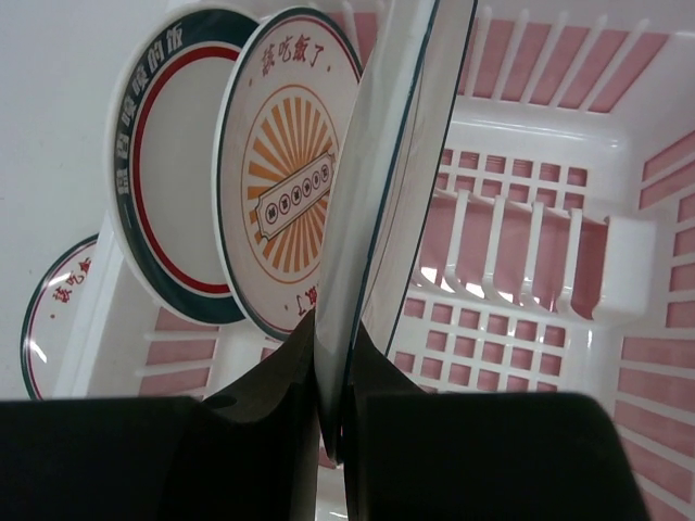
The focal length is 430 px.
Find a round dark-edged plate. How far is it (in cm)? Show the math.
Location: (49, 317)
Opposite edges: (27, 392), (70, 248)
Span in the image = √((70 - 27)² + (392 - 248)²) = 150 px
Actual span ≈ 12.4 cm
Distance from the camera = focal length · actual span / span in the image = 430 · 12.4 / 150 = 35.5 cm
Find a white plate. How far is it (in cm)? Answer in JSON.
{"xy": [290, 92], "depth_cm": 22.7}
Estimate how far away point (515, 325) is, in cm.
30.1
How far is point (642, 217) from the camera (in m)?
0.272
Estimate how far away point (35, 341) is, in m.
0.360
